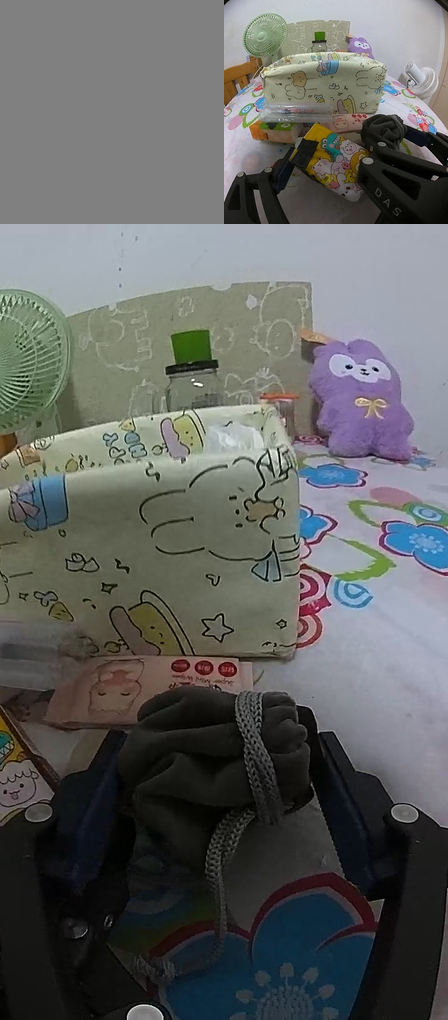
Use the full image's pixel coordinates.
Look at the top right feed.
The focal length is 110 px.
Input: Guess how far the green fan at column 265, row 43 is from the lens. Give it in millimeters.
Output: 296mm
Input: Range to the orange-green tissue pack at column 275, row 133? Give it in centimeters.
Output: 11.4cm
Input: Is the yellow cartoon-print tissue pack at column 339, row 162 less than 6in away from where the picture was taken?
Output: yes
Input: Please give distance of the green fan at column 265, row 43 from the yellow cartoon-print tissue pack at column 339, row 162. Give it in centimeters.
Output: 49.0cm
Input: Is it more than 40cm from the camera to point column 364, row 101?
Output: no
